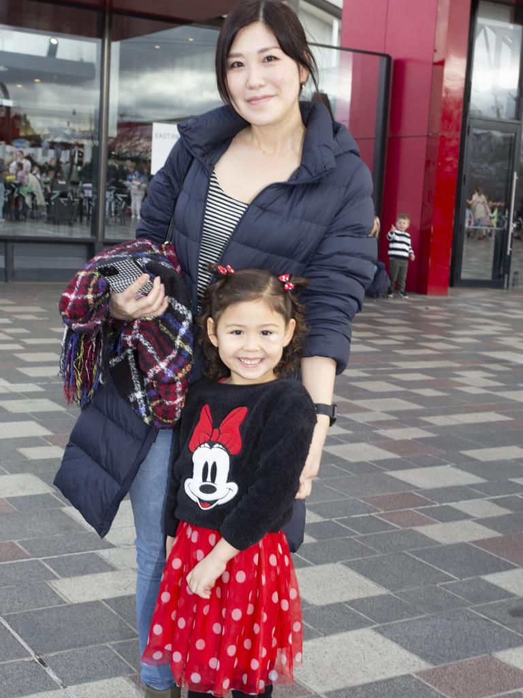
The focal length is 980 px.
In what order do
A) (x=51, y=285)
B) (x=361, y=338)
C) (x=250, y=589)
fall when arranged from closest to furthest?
(x=250, y=589) → (x=361, y=338) → (x=51, y=285)

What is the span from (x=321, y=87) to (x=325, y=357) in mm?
15078

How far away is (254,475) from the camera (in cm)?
224

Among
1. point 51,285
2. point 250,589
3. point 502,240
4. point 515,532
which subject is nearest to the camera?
point 250,589

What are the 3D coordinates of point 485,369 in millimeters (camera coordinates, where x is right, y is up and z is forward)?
(2150, -193, 9438)

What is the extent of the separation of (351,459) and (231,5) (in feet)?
32.6

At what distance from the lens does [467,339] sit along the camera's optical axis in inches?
450

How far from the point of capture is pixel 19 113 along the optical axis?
14.7 m

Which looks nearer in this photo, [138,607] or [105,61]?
[138,607]

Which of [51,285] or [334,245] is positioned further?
[51,285]

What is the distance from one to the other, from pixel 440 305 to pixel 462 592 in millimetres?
11598

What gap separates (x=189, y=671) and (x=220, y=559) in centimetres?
29

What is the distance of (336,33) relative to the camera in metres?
29.7

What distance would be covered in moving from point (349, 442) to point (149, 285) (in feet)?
13.4

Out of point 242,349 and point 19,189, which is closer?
point 242,349

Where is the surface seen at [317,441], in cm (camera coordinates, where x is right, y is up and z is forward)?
(13, -22, 237)

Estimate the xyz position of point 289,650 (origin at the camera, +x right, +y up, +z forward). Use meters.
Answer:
(0.07, -0.71, 2.32)

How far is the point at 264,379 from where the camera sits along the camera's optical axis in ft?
7.75

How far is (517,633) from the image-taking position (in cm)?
345

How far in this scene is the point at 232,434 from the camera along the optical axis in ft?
7.48

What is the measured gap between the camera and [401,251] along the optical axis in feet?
50.7

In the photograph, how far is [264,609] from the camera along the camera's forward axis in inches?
88.6

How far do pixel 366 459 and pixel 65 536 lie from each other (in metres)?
2.19
